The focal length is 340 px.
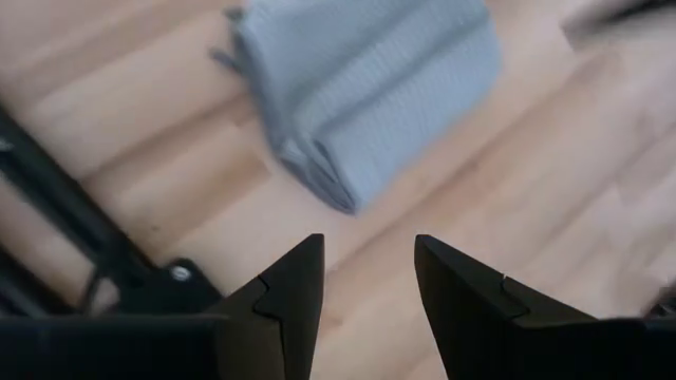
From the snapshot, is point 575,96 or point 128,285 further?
point 575,96

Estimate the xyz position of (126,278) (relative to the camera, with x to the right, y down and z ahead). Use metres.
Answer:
(-0.136, 0.054, 0.215)

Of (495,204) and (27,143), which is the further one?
(495,204)

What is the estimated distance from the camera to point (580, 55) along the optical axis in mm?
337

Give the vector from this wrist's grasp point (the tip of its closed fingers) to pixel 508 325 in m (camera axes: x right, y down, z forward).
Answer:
(0.018, 0.003, -0.052)

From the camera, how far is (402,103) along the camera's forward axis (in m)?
0.278

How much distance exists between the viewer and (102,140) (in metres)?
0.215

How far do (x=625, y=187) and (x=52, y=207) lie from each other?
528mm

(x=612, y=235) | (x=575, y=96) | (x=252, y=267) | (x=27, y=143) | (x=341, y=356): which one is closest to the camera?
(x=27, y=143)

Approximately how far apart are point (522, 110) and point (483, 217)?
0.108 meters

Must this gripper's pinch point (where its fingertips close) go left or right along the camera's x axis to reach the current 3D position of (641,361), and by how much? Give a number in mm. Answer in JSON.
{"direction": "right", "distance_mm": 22}

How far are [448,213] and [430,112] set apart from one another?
0.092 metres

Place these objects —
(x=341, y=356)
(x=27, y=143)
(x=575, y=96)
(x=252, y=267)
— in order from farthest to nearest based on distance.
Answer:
1. (x=575, y=96)
2. (x=341, y=356)
3. (x=252, y=267)
4. (x=27, y=143)

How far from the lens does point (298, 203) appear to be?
26.2 cm

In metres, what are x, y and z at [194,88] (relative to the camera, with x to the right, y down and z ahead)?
(-0.098, -0.070, 0.228)

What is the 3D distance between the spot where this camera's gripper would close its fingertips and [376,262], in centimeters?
18.8

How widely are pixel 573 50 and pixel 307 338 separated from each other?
388mm

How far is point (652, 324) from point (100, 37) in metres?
0.272

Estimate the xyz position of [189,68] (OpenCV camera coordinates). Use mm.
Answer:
(-100, -83, 225)

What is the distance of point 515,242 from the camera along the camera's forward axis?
0.342 m

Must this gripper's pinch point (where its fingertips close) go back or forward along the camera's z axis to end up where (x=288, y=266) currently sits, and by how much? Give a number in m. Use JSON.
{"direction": "back", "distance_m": 0.029}

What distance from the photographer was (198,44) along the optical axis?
0.225 meters

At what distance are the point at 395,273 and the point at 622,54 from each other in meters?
0.335

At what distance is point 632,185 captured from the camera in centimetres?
38.9

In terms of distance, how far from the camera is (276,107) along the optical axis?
226mm

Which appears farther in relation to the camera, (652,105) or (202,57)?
(652,105)

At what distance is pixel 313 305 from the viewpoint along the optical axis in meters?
0.086
